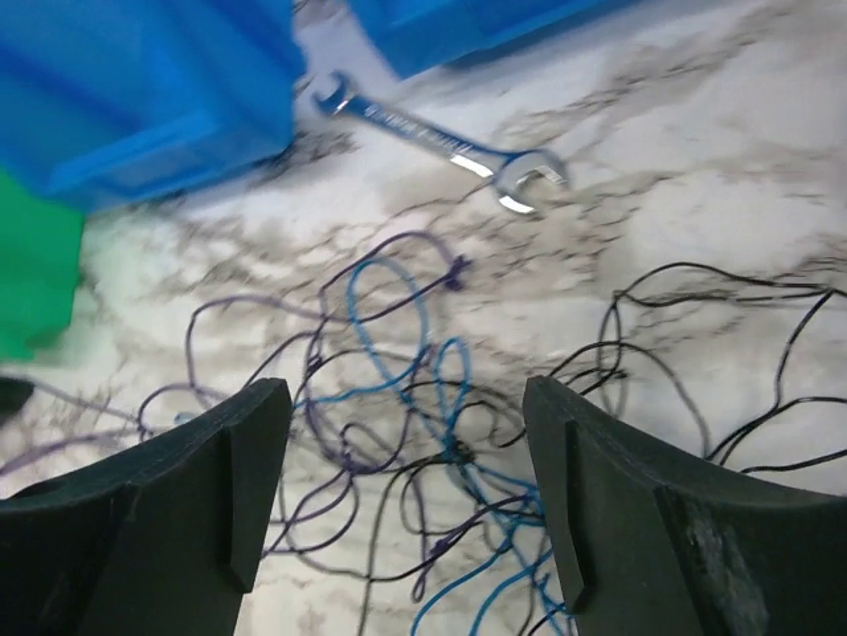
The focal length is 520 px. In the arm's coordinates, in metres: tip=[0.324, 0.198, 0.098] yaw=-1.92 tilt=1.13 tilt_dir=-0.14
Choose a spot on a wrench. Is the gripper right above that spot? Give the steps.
Wrench: pixel (510, 171)
Spot straight below the gripper: (491, 403)
Error right in the picture ≈ 0.015 m
Error up in the picture ≈ 0.102 m
Picture right, in the arm's axes = (cos(yaw), sin(yaw)) = (cos(-1.92), sin(-1.92)) = (-0.342, -0.940)
Picture up, in the arm's axes = (-sin(yaw), cos(yaw)) = (0.940, -0.342)
Move = error right × picture right + error up × picture up = 0.015 × (-0.342, -0.940) + 0.102 × (0.940, -0.342) = (0.091, -0.049) m
Goal = tip + move = (0.324, 0.198) + (0.091, -0.049) = (0.415, 0.149) m
Distance to move = √(0.091² + (-0.049)²) = 0.103 m
Lined up (within 0.02 m)? 0.103 ≥ 0.02, so no
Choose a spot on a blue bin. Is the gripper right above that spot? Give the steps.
Blue bin: pixel (136, 100)
Spot straight below the gripper: (491, 403)
Error right in the picture ≈ -0.231 m
Error up in the picture ≈ 0.208 m
Picture right, in the arm's axes = (cos(yaw), sin(yaw)) = (cos(-1.92), sin(-1.92)) = (-0.342, -0.940)
Picture up, in the arm's axes = (-sin(yaw), cos(yaw)) = (0.940, -0.342)
Move = error right × picture right + error up × picture up = -0.231 × (-0.342, -0.940) + 0.208 × (0.940, -0.342) = (0.275, 0.146) m
Goal = tip + move = (0.324, 0.198) + (0.275, 0.146) = (0.599, 0.344) m
Distance to move = √(0.275² + 0.146²) = 0.311 m
Lined up (within 0.02 m)? 0.311 ≥ 0.02, so no
